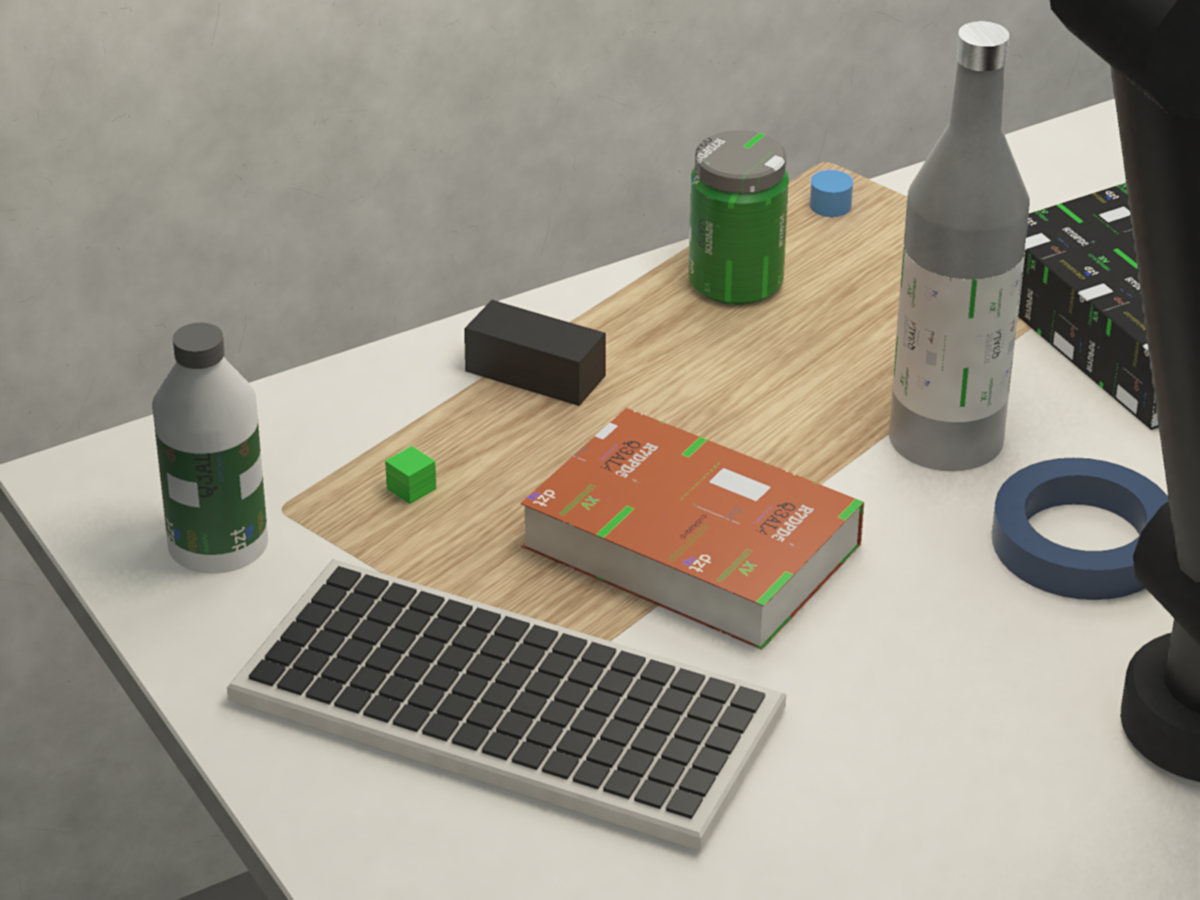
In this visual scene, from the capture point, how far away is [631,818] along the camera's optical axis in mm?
1617

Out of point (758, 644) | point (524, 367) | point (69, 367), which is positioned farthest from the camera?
point (69, 367)

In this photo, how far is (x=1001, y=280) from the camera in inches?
70.96

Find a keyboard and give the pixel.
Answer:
(512, 702)

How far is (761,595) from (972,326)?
0.230 m

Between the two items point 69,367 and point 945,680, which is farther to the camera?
point 69,367

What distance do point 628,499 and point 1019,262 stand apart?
0.285 m

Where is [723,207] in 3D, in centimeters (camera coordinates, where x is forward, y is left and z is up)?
(198.4, -8.4, 16.6)

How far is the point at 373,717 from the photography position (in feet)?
5.497

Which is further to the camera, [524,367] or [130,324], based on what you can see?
[130,324]

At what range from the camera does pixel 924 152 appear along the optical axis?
2653mm

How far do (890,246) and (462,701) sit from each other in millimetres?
584

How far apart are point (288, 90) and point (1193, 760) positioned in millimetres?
950

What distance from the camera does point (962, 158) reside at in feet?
5.789

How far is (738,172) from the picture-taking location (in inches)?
77.69

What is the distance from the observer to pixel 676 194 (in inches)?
99.16

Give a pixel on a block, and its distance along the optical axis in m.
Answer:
(535, 352), 1.932 m

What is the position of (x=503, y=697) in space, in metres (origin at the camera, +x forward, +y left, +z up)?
(1.686, 0.056, -0.144)

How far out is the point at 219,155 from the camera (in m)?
2.244
